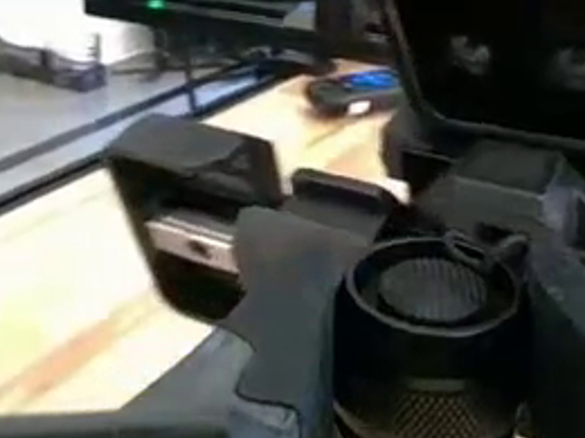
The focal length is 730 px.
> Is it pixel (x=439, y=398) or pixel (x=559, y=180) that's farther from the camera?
pixel (x=559, y=180)
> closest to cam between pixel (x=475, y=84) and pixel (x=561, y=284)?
pixel (x=561, y=284)
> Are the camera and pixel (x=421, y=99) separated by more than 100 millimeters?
yes
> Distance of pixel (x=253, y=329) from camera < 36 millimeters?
no
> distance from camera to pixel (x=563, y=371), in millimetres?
approx. 65 millimeters
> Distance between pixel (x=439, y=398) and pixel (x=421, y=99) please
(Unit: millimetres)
approx. 76 millimeters
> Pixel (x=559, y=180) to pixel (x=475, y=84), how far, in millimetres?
approx. 26 millimeters
